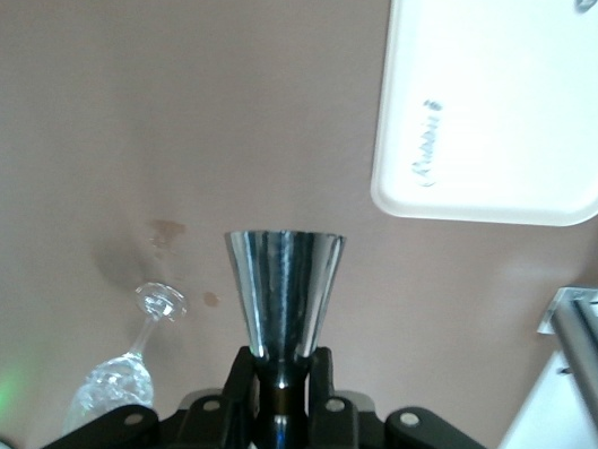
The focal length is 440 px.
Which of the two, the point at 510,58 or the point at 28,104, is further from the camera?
the point at 28,104

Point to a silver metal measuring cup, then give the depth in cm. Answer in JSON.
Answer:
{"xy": [283, 285], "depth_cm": 13.5}

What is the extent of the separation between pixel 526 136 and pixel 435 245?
14.4 centimetres

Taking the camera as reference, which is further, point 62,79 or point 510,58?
point 62,79

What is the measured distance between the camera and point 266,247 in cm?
13.5

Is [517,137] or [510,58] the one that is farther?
[517,137]

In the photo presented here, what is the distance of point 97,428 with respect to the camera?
108mm

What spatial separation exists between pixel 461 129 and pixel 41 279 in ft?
1.76

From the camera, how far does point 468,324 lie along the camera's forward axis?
0.54 meters

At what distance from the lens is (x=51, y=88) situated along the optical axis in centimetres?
40.5

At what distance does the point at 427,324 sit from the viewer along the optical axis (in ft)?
1.78

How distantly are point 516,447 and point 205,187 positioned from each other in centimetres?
64.7

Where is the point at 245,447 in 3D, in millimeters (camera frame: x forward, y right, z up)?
(132, -16, -67)

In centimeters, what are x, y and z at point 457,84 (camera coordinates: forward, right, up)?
(36.0, 13.2, 11.7)

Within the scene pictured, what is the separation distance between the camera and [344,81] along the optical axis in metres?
0.37

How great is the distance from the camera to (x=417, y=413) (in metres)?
0.11

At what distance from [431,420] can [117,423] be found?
79mm

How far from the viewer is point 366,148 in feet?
1.33
